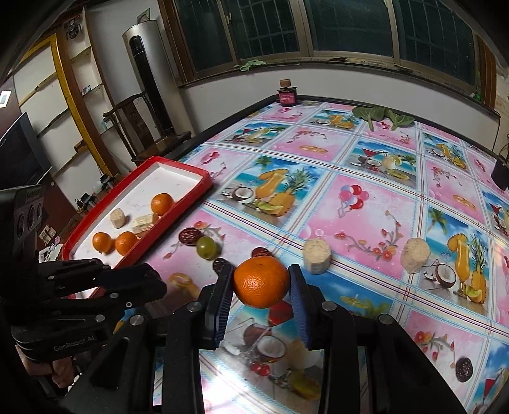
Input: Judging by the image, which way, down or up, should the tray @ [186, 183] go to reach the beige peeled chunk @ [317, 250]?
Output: Down
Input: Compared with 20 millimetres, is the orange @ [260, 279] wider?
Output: Yes
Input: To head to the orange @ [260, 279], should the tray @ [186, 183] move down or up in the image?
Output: Down
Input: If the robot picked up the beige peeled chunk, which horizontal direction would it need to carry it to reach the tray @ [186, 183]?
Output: Left
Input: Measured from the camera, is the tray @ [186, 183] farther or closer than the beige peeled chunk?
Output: Farther
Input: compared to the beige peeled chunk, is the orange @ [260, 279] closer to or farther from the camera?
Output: Closer
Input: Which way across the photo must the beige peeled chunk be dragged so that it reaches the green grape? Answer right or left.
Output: Left
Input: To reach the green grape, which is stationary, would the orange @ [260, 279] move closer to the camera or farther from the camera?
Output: Farther
